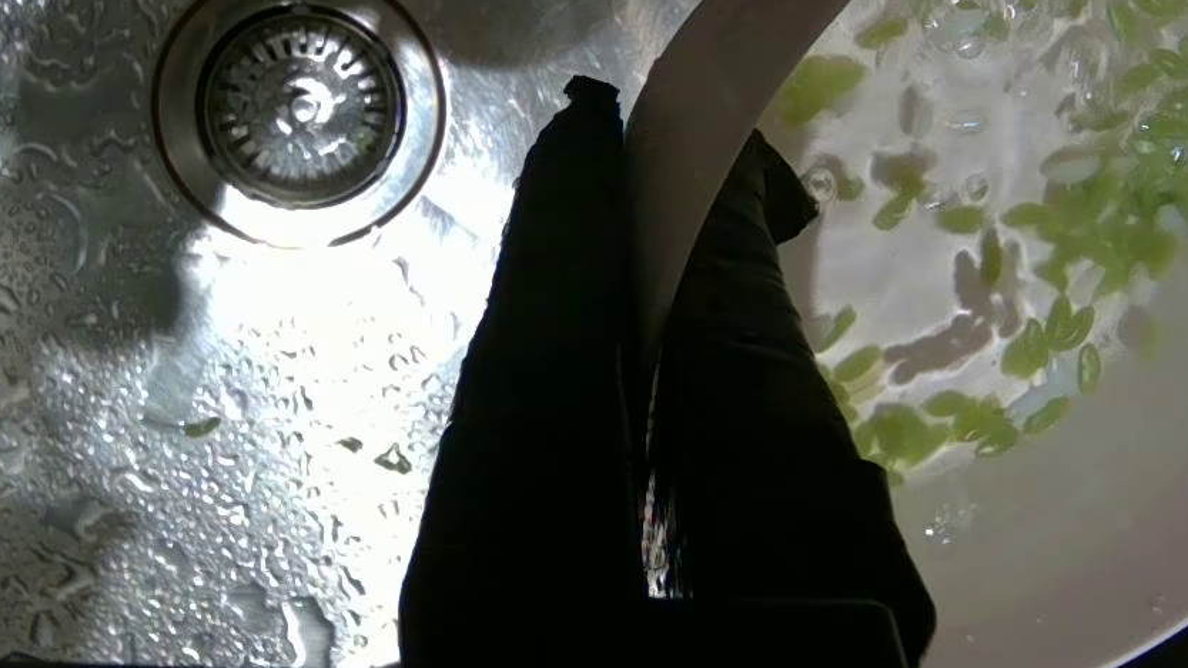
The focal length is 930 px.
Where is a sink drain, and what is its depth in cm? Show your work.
Position in the image: (297, 80)
Endpoints: (156, 106), (442, 106)
Size in the image = 442 - 156 = 286 px
True size ≈ 11.3 cm
Distance from the camera = focal length × true size / size in the image = 930 × 11.3 / 286 = 36.7 cm
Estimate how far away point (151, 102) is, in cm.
36.2
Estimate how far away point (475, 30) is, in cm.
39.0
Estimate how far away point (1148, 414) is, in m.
0.18
